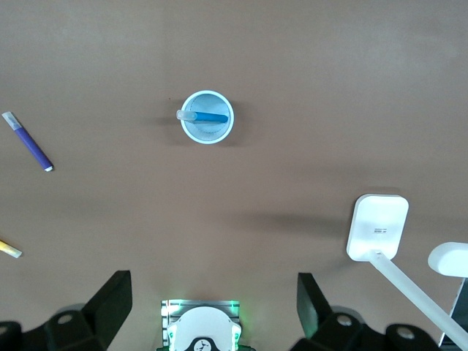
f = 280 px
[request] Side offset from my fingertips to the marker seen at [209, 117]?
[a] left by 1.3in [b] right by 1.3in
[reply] [a] left by 1.3in
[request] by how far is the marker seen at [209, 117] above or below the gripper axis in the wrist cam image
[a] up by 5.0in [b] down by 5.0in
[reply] [a] up by 5.0in
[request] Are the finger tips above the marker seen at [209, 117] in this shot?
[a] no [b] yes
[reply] [a] no
